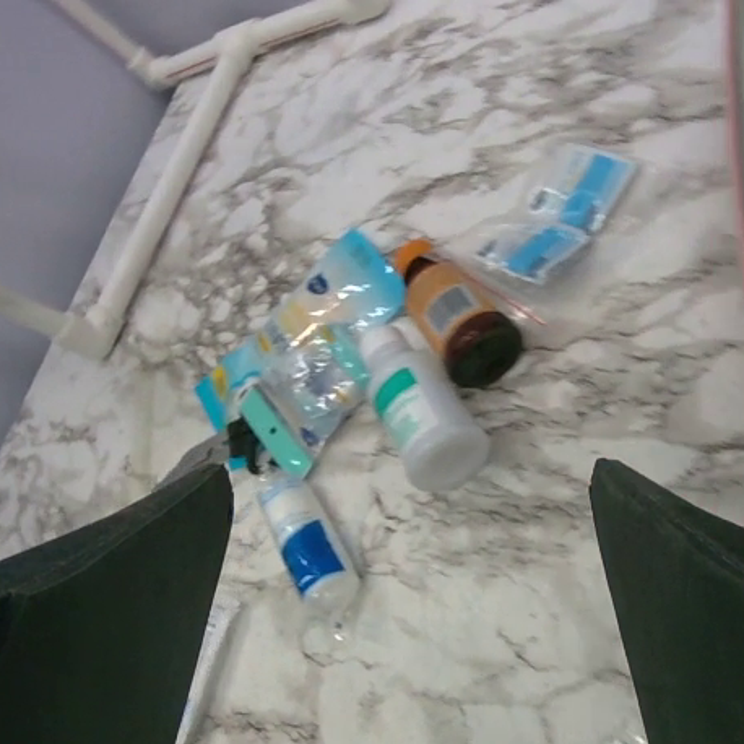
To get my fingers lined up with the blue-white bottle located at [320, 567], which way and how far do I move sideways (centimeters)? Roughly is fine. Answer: 5 cm to the left
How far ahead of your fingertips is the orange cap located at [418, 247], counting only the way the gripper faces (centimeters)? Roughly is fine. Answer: 23 cm
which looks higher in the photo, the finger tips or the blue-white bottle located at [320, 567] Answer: the finger tips
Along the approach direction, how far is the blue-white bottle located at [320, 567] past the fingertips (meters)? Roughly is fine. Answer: 0.07 m
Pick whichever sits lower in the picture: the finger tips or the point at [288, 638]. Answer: the point at [288, 638]
